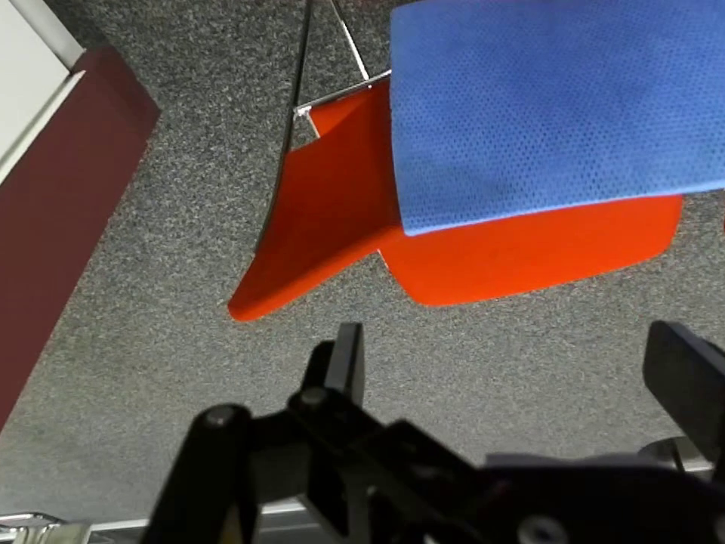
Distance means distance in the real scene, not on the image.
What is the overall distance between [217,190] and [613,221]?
0.935 meters

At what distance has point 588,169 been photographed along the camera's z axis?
284 mm

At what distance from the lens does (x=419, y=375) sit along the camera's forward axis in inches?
78.40

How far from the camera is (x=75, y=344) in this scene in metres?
1.893

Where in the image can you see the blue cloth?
[586,112]

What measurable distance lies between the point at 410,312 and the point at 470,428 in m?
0.958

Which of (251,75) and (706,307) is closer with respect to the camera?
(251,75)

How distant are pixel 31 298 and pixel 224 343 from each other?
1116 mm

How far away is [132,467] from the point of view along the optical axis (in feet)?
9.288

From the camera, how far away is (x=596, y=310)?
5.348 feet

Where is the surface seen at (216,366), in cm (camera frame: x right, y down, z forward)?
(-54.3, 35.2, 197.8)

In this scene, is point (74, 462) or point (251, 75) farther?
point (74, 462)

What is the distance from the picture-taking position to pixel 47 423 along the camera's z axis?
7.894 feet

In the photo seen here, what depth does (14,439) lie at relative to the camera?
2572 millimetres

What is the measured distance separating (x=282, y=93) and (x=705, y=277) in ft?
4.307

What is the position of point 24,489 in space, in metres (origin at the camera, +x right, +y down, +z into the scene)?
(-1.947, 1.262, 3.136)

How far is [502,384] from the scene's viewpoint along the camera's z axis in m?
2.025

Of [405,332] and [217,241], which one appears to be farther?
[405,332]
